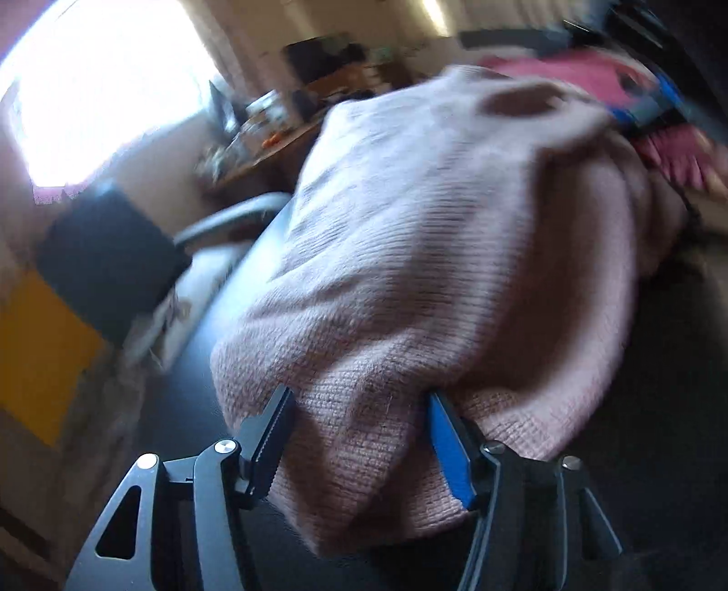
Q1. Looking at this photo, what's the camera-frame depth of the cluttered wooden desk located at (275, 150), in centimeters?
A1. 85.2 cm

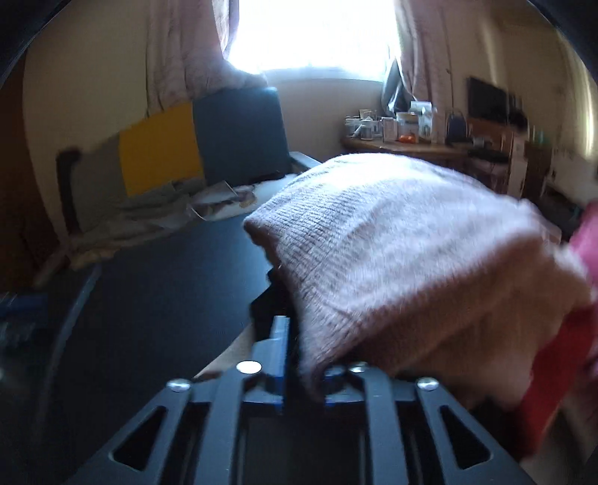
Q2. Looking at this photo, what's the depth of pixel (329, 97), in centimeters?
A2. 108.1 cm

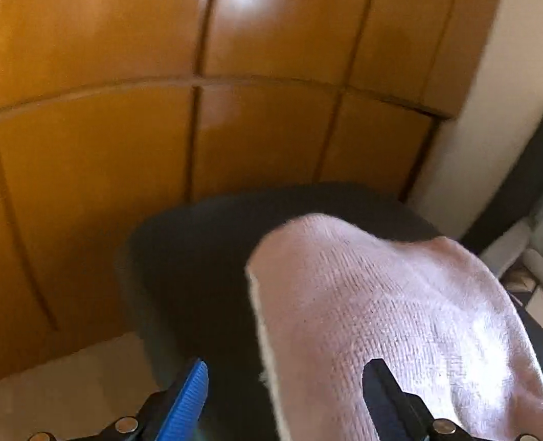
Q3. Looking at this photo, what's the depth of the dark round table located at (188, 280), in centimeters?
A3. 35.4 cm

